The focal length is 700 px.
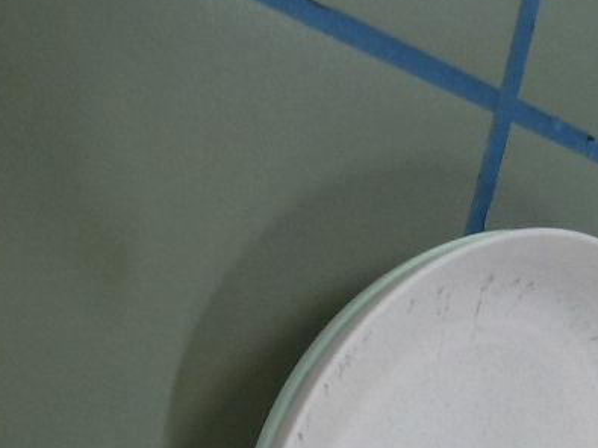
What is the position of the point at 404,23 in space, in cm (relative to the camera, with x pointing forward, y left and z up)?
(27.4, -3.9, 7.5)

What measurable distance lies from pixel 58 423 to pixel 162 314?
0.048m

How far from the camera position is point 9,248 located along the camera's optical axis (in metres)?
0.208

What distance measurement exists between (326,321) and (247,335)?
0.106 ft

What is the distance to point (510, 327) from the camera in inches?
11.18

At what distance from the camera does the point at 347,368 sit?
0.766ft

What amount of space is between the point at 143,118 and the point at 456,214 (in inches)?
5.26

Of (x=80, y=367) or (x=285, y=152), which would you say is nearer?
(x=80, y=367)

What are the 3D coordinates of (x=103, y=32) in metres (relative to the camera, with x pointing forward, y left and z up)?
(0.220, 0.061, 0.060)

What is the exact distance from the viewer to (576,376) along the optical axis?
306 millimetres

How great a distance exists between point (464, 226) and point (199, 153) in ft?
0.385

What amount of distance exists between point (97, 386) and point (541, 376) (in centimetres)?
18.3

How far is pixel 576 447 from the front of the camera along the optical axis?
311mm

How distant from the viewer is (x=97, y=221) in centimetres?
22.0

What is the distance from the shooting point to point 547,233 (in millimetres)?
257

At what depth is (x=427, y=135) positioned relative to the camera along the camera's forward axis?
0.282 metres

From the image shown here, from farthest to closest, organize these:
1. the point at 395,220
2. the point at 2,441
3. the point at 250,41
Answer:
the point at 395,220 > the point at 250,41 > the point at 2,441

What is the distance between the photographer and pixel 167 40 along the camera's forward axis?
0.754 ft

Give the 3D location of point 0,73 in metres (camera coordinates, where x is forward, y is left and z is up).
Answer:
(0.206, 0.088, 0.045)

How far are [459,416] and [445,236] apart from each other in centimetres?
7.2

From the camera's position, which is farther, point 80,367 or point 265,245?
point 265,245

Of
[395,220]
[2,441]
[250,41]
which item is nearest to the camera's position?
[2,441]
